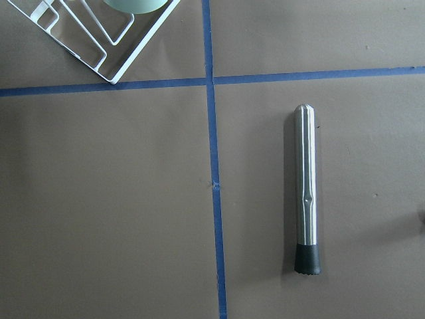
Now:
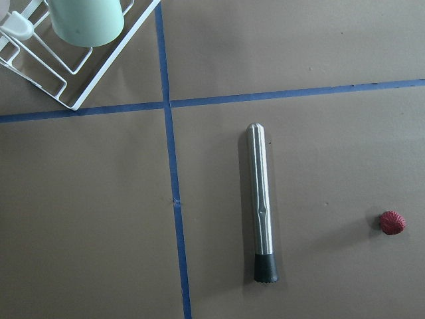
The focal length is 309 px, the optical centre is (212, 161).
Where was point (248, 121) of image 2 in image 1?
[296, 102]
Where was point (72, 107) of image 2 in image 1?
[111, 80]
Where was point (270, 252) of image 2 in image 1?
[314, 243]
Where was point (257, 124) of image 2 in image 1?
[307, 106]
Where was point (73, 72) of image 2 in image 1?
[113, 42]
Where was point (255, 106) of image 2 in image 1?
[304, 86]
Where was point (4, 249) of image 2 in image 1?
[39, 224]
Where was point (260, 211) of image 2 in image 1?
[305, 199]
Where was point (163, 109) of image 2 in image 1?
[205, 86]
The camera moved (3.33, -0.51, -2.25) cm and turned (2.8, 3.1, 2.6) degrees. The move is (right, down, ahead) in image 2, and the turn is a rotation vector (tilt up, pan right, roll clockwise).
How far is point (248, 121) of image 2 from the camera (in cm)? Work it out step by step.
In image 1: (296, 102)
Lens distortion: small
Corrected for the turn = (296, 102) rotated by (-2.8, -3.1, -2.6) degrees = (275, 115)
Parallax in x = 275 - 248 = 27 px
Pixels from centre = 275 - 212 = 63 px
Depth = (focal length · move right - pixels from centre · move ahead) / parallax = (309 · 3.33 - 63 · (-2.25)) / 27 = (1028.97 - (-141.75)) / 27 = 1170.72 / 27 = 43.4 cm
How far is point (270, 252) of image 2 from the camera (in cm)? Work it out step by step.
In image 1: (314, 243)
Lens distortion: small
Corrected for the turn = (314, 243) rotated by (-2.8, -3.1, -2.6) degrees = (301, 254)
Parallax in x = 301 - 270 = 31 px
Pixels from centre = 301 - 212 = 89 px
Depth = (focal length · move right - pixels from centre · move ahead) / parallax = (309 · 3.33 - 89 · (-2.25)) / 31 = (1028.97 - (-200.25)) / 31 = 1229.22 / 31 = 39.7 cm
